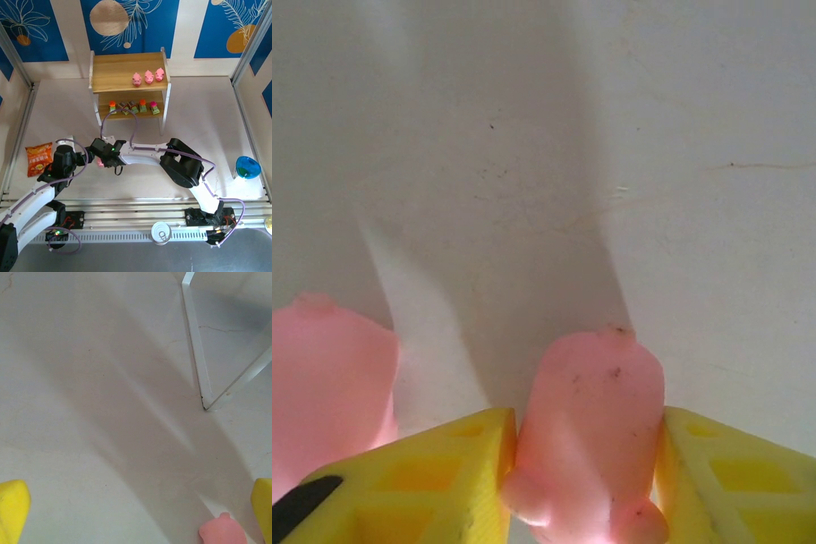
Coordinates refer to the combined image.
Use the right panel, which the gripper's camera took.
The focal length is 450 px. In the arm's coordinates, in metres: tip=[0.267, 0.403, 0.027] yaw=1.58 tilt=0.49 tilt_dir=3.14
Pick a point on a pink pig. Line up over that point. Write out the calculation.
Pink pig: at (588, 397)
Going straight down, the gripper lands at: (586, 431)
Offset right in the image ≈ 0.000 m
Offset up in the image ≈ 0.009 m
Image right, in the arm's axes = (cos(yaw), sin(yaw)) = (cos(1.58), sin(1.58)) = (-0.009, 1.000)
Image up, in the arm's axes = (-sin(yaw), cos(yaw)) = (-1.000, -0.009)
Move = offset right · image right + offset up · image up = 0.000 · (-0.009, 1.000) + 0.009 · (-1.000, -0.009) = (-0.009, 0.000) m
Target = tip + move = (0.267, 0.403) + (-0.009, 0.000) = (0.258, 0.403) m
Length of the move = √((-0.009)² + 0.000²) = 0.009 m
Lined up already (within 0.02 m)? 0.009 < 0.02, so yes
